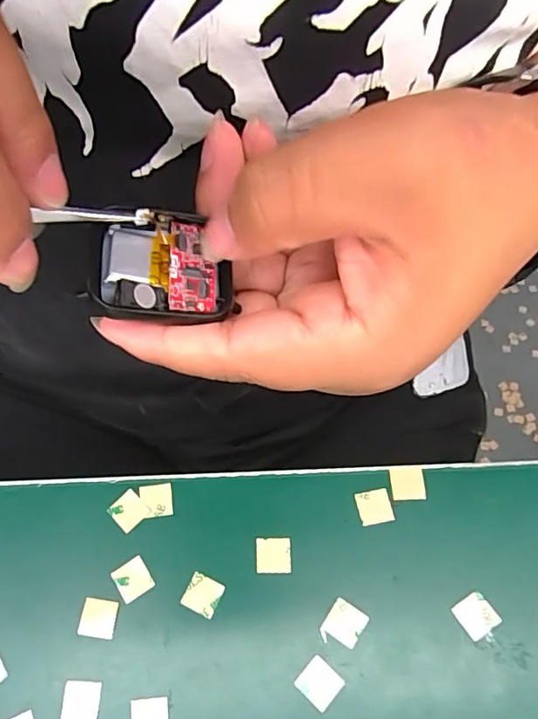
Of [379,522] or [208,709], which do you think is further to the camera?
[379,522]

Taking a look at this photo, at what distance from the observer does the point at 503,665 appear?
0.209m

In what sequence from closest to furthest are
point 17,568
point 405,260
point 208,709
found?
point 405,260, point 208,709, point 17,568

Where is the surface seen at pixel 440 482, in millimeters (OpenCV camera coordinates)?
(80, 60, 243)

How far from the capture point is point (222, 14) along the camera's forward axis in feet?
0.540

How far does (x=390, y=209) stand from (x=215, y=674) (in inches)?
7.59

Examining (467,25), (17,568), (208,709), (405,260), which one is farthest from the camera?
(17,568)

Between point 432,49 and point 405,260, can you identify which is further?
point 432,49

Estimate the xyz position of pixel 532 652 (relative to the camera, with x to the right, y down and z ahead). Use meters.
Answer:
(0.111, 0.125, 0.211)

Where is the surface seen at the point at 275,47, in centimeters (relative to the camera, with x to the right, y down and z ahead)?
(0.1, -9.6, 17.2)

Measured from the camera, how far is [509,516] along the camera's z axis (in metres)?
0.237

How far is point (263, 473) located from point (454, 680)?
11.9 centimetres

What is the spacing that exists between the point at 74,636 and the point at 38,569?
35 mm

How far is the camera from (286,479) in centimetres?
24.5

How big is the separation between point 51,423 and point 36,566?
0.623ft

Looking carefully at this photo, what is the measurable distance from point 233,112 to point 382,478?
169mm

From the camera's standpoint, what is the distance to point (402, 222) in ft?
0.436

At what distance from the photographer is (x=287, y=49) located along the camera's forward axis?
17.3 cm

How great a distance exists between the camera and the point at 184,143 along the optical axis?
0.209m

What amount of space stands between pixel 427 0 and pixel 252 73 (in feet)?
0.182

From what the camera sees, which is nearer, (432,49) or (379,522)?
(432,49)

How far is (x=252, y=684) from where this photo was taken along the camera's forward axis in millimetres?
202

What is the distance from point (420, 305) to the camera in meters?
0.140
